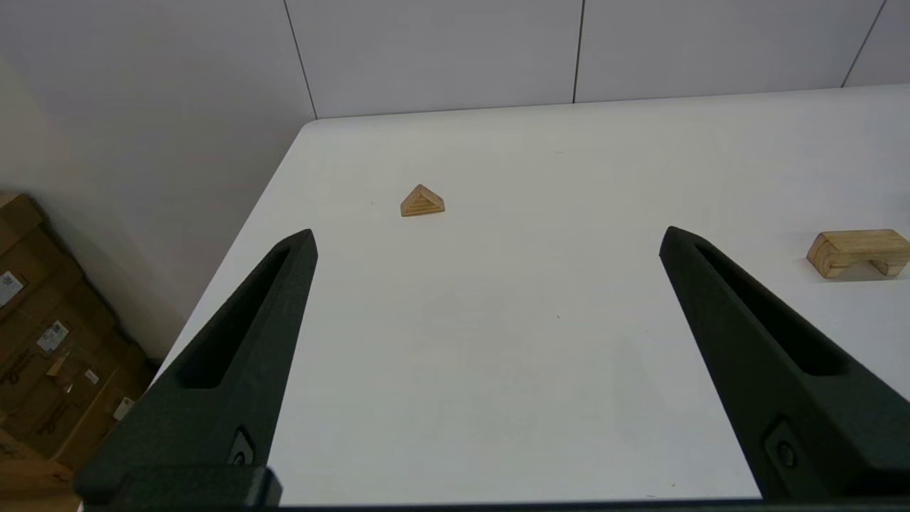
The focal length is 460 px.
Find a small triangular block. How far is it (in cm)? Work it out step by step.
Location: (421, 203)
Edges: (402, 202), (438, 196)
Size in the image = √((438 - 402)² + (202 - 196)²) = 36 px
Actual size ≈ 4.1 cm
Distance = focal length × actual size / size in the image = 460 × 4.1 / 36 = 52.4 cm
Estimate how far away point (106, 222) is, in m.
0.89
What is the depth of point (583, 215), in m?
0.49
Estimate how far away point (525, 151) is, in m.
0.60
